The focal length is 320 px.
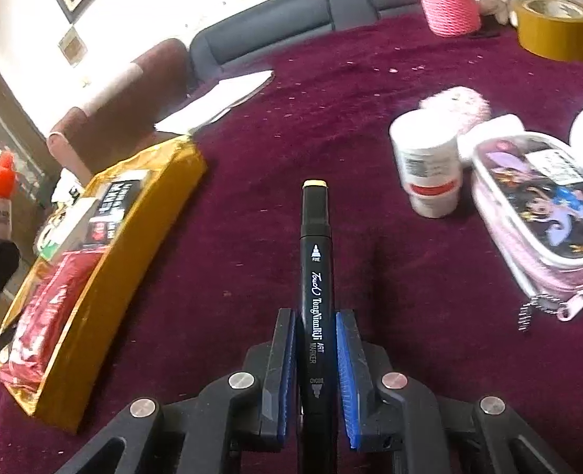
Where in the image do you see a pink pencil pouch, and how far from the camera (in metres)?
[551, 208], 0.106 metres

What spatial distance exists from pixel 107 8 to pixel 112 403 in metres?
2.379

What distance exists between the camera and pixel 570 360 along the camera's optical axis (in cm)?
9.0

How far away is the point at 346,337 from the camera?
0.101m

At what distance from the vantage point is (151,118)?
4.828 ft

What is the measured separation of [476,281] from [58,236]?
0.439 m

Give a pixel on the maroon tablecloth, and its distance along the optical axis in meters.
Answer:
[263, 134], 0.346 meters

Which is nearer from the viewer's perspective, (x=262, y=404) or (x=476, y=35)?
(x=262, y=404)

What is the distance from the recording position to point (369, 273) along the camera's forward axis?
171 mm

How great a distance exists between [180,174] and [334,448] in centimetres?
28.8

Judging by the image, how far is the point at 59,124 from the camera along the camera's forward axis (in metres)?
1.064

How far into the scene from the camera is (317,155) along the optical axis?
27.0cm

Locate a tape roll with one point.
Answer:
(557, 28)

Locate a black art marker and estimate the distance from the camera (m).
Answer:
(316, 292), 0.125 m

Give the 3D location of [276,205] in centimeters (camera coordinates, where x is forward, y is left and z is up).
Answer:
(24.7, 1.2, 2.4)

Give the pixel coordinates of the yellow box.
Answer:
(106, 239)

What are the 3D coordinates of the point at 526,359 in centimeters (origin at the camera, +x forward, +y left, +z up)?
(10.3, -9.9, -5.3)

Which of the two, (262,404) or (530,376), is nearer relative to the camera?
(262,404)

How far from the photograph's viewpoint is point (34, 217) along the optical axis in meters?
2.435

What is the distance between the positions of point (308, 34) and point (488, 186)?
141.6cm

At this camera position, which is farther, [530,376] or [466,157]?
[466,157]

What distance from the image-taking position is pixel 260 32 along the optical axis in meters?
1.298
